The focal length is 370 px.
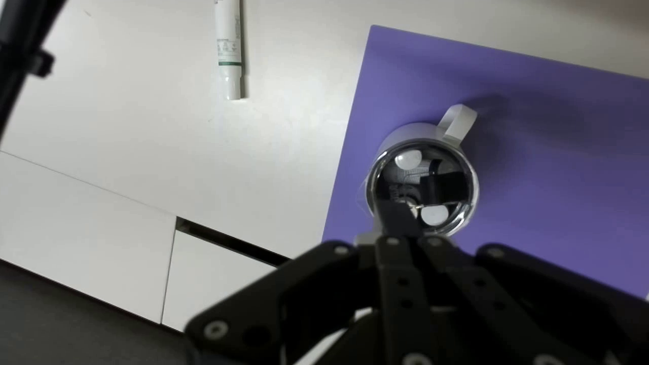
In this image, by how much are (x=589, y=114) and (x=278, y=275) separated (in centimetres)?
34.6

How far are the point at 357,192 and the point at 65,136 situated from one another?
375mm

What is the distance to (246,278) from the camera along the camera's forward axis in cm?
46.8

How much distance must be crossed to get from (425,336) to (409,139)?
0.220 metres

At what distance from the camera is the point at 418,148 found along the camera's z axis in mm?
285

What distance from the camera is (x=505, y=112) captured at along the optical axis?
13.59 inches

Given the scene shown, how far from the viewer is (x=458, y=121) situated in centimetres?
28.1

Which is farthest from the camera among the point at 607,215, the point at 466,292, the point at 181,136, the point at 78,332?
the point at 78,332

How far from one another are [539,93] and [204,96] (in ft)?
1.098

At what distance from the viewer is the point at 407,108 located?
363mm

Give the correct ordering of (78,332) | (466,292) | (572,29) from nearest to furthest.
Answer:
(466,292) < (572,29) < (78,332)

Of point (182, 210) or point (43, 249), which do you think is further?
point (43, 249)

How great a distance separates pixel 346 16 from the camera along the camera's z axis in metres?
0.353

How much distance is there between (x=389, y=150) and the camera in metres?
0.286

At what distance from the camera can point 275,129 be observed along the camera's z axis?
0.402 meters

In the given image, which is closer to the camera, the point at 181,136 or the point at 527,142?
the point at 527,142

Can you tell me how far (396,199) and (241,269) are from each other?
25.4 centimetres

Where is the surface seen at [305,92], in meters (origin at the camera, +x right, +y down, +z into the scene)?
(-0.021, -0.095, 0.383)

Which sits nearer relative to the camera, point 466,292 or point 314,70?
point 466,292

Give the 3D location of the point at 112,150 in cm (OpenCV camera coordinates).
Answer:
(-26.2, -4.2, 45.8)

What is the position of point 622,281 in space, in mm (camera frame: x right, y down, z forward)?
(292, 95, 367)

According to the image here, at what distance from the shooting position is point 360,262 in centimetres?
12.4

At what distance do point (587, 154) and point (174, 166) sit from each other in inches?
17.04
